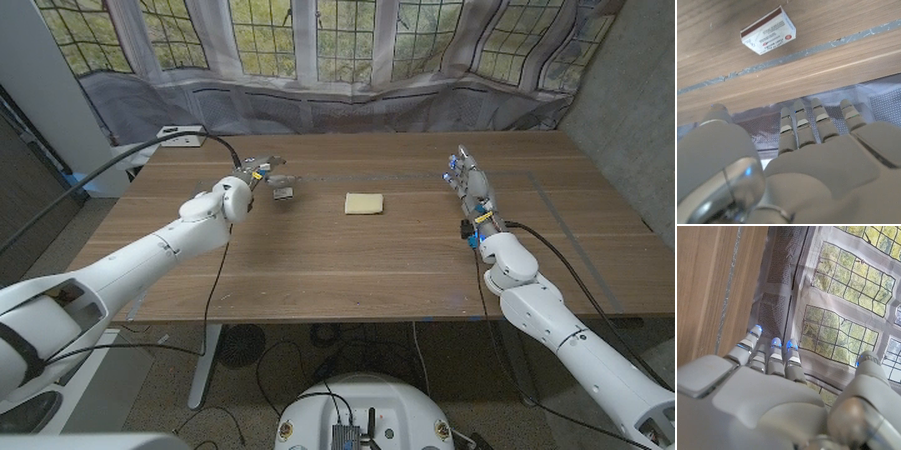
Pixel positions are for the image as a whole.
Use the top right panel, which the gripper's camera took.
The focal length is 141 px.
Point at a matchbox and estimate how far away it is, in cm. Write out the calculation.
Position in the image: (768, 31)
Endpoints: (747, 47), (790, 20)
Size in the image = √((790 − 747)² + (47 − 20)²) = 51 px
Real size ≈ 5.7 cm
Distance from the camera = focal length × real size / size in the image = 141 × 5.7 / 51 = 15.8 cm
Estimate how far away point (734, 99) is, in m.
0.393
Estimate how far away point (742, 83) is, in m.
0.302
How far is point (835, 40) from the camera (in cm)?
21.2
